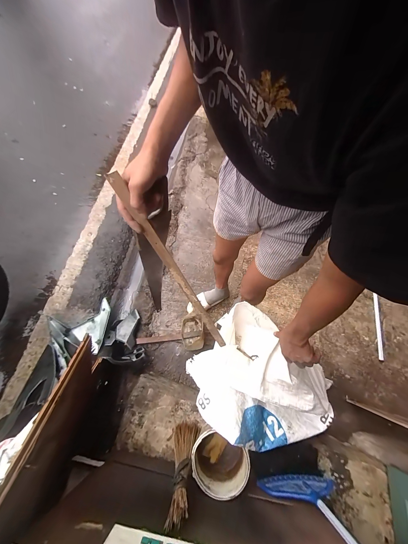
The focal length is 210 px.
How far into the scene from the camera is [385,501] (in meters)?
0.780

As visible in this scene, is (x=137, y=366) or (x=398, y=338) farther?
(x=398, y=338)

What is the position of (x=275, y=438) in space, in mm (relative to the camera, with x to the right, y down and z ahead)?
(254, 591, 732)

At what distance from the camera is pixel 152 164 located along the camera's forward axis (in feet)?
1.189

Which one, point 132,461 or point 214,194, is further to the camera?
point 214,194

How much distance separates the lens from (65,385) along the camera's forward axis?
0.562 m

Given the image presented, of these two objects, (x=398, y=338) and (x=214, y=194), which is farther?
(x=214, y=194)

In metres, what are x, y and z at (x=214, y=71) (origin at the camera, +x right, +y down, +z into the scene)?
(0.012, -0.241, 0.247)

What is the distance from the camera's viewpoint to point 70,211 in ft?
5.347

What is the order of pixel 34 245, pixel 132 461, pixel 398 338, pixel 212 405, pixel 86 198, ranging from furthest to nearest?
pixel 86 198 → pixel 34 245 → pixel 398 338 → pixel 132 461 → pixel 212 405

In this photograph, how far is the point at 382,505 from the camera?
2.548 ft

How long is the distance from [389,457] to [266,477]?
615mm

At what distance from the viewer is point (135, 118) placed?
2176 millimetres

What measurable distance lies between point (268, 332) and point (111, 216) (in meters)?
1.427

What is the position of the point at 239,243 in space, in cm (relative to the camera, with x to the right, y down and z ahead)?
(14.6, -11.9, 84.9)

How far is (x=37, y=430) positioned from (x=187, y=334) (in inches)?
31.52

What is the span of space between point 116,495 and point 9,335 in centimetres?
106.6

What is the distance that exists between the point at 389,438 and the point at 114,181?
5.142ft

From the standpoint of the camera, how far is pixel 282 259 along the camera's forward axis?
1.893 ft

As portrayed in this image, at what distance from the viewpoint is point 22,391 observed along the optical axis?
41.95 inches

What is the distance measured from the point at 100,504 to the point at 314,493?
681 millimetres

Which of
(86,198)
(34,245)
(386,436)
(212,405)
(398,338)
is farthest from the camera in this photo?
(86,198)

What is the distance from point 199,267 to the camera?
1453mm
